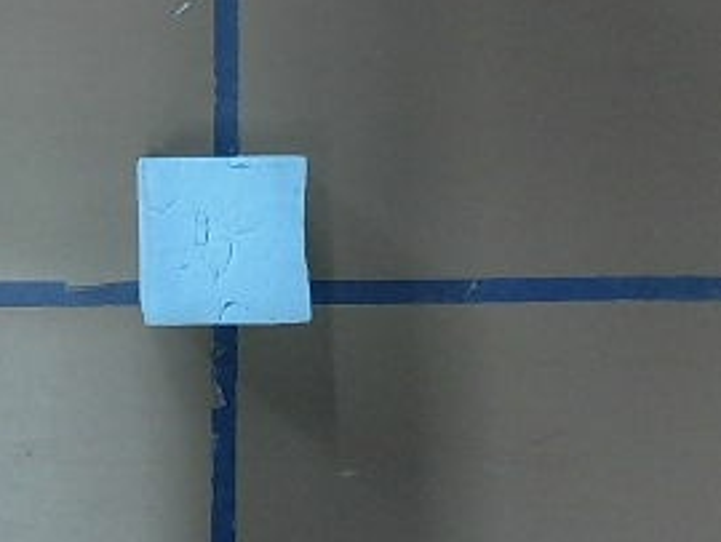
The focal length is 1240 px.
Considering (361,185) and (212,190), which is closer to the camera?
(212,190)

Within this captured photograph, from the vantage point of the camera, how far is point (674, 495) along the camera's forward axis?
54.3cm

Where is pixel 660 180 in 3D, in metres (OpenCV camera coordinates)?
(0.122, -0.038, 0.528)

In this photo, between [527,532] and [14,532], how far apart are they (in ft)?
0.689

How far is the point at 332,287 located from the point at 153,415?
89 millimetres

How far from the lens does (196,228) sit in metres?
0.437

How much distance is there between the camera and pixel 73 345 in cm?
49.1

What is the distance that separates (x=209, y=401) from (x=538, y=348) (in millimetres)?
137

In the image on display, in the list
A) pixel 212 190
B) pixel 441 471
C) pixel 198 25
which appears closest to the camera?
pixel 212 190

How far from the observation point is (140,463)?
501mm

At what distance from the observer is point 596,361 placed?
1.743ft

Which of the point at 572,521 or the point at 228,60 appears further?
the point at 572,521

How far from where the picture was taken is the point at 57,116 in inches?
18.93

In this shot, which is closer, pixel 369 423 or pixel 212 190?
pixel 212 190

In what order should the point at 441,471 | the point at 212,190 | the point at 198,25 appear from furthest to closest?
the point at 441,471 > the point at 198,25 > the point at 212,190

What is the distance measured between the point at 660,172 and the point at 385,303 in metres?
0.125

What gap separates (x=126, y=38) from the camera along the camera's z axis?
48.3cm

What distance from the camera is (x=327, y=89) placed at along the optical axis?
500mm

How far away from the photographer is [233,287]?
0.441 metres

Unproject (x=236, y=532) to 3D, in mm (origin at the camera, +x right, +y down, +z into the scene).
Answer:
(-51, 106, 511)

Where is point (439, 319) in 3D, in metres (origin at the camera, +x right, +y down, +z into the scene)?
(0.031, 0.019, 0.517)

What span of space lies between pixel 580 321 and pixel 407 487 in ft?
0.323
